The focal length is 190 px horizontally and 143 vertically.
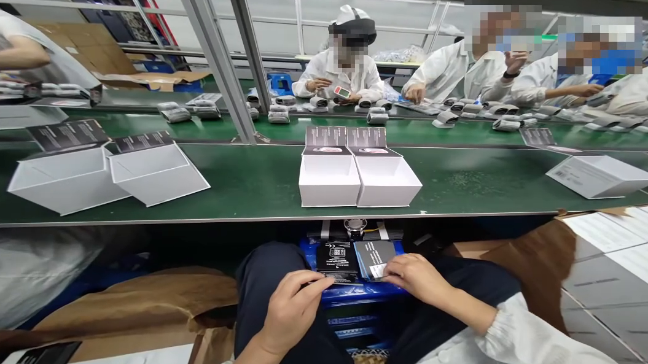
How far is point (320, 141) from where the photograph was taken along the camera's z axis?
555 millimetres

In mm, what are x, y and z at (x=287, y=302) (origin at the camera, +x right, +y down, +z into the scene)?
(-47, 206, 242)

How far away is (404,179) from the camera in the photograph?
36.1 cm

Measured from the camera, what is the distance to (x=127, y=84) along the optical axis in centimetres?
250.5

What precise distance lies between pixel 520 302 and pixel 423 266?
0.720 ft

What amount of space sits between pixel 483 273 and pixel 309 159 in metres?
0.530

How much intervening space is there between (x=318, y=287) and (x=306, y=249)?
28.7 centimetres

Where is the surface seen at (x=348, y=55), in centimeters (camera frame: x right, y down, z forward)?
(14.9, -96.1, 114.4)

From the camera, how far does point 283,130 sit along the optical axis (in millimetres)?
827

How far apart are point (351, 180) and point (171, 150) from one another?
0.401m

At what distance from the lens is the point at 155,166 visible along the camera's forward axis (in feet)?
1.428

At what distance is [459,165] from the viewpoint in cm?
148.1

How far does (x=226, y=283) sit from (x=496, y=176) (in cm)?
84.4

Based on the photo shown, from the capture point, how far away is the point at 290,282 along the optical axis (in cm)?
26.1

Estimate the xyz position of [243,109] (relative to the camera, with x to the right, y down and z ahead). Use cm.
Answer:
(-20.8, -25.3, 54.0)

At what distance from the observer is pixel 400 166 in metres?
0.400

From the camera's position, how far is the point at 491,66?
3.457 ft
